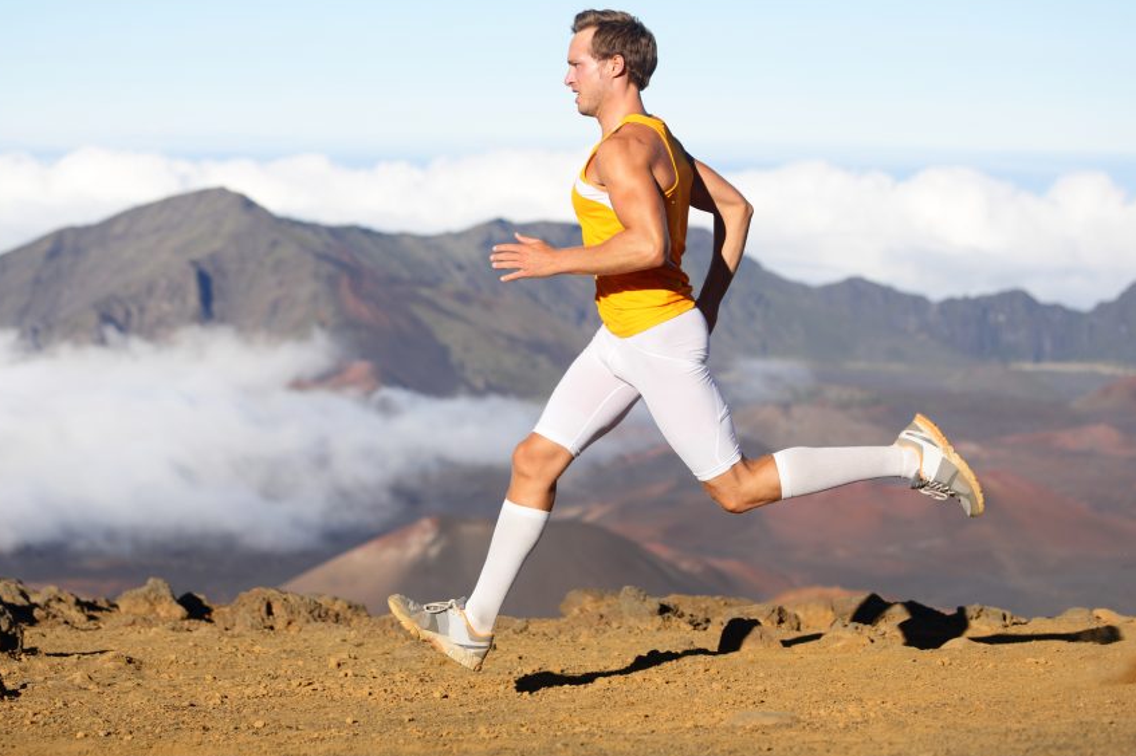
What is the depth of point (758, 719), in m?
7.50
